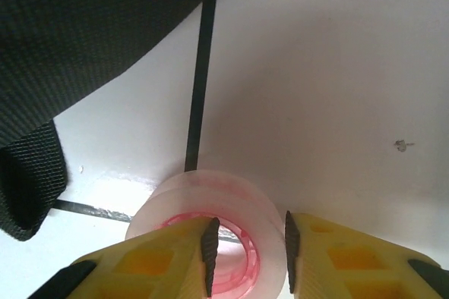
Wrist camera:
TCP to the black backpack strap @ x=30, y=177, side/vertical/depth components? Answer in a sentence.
Travel 7.5 cm to the left, 0.9 cm up and 1.4 cm forward.
